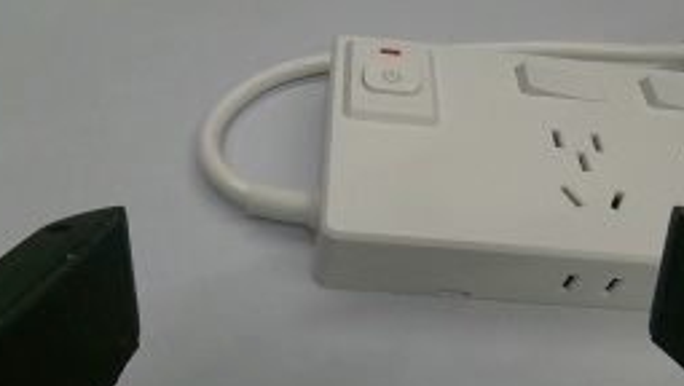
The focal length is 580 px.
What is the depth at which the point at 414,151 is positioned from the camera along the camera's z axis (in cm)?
17.0

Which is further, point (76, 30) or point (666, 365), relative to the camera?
point (76, 30)

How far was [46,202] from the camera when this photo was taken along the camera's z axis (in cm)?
17.8

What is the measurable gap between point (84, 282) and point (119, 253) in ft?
0.035

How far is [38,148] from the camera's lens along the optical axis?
0.629ft

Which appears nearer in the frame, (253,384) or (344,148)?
(253,384)

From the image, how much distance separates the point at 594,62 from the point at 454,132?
0.220ft

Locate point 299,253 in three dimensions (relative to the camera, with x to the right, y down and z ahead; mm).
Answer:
(-13, 18, 174)

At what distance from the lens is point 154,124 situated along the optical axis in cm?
20.3

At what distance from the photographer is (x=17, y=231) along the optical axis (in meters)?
0.171

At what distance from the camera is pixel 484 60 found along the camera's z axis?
0.200m

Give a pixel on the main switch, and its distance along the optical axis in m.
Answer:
(390, 79), 0.186 m

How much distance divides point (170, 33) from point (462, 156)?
132mm

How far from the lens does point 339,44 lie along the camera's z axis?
0.656 ft

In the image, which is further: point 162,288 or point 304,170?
point 304,170

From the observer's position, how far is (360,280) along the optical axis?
0.163 meters

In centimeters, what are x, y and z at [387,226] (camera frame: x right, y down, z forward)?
(1.2, 0.9, 15.3)

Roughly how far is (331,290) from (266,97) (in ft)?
0.272
